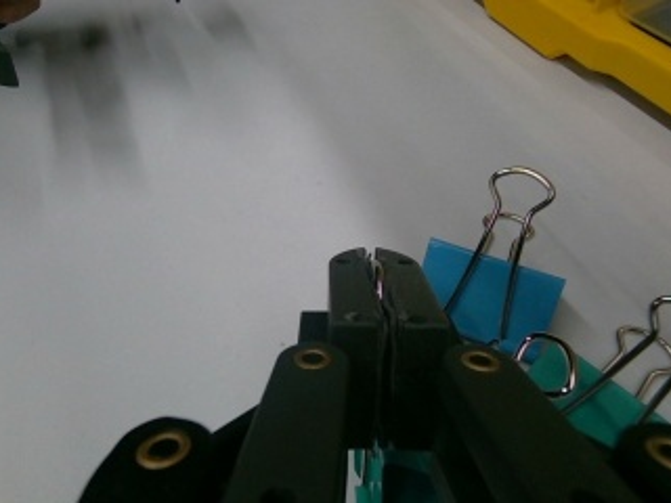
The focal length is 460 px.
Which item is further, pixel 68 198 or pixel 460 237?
pixel 68 198

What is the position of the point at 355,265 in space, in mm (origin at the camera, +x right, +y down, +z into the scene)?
(4, 3, 103)

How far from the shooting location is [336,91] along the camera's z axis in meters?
0.23

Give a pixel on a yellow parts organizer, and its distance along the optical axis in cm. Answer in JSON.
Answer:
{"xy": [659, 72], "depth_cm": 17.6}

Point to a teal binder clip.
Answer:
(384,474)

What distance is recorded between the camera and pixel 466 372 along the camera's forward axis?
69mm

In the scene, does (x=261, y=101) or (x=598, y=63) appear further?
(x=261, y=101)

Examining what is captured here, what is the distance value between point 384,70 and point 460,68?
1.46 inches

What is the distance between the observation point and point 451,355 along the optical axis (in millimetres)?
72

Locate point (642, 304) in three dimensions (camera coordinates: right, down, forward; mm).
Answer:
(98, 17, 148)

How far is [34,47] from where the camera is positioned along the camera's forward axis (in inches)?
11.54

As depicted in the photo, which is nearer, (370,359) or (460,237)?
(370,359)

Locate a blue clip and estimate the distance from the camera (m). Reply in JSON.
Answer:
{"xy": [498, 294], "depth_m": 0.140}

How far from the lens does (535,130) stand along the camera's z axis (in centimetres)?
19.5

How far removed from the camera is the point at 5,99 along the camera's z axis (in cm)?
26.3

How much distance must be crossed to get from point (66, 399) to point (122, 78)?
18.6 centimetres

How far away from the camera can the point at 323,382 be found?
6.5 cm

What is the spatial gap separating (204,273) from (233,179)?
1.93 inches

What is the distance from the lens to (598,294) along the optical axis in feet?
0.50

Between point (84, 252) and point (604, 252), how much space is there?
0.663 feet
